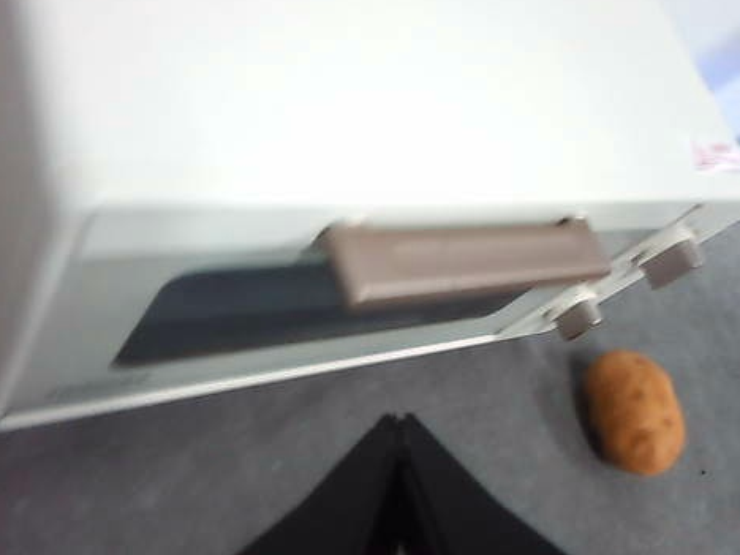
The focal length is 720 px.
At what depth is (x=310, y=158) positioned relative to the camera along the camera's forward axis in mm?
223

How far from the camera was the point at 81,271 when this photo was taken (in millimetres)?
208

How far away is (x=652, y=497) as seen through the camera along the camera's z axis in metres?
0.525

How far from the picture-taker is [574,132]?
307mm

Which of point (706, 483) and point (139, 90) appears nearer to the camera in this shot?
point (139, 90)

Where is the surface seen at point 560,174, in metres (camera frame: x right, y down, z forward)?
(0.077, -0.041, 0.288)

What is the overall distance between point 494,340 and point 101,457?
25.6cm

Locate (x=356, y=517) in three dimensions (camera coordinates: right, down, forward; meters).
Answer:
(-0.002, 0.031, 0.091)

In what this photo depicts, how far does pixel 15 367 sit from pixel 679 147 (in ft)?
1.002

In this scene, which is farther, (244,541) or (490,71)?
(244,541)

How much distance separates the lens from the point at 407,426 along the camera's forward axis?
12.3 centimetres

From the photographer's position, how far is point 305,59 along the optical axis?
0.797 feet

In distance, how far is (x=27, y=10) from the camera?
200mm

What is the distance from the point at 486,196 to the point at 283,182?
8.1 cm

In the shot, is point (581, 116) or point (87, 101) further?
point (581, 116)

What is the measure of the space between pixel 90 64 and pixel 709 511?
545mm

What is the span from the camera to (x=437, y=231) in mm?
258
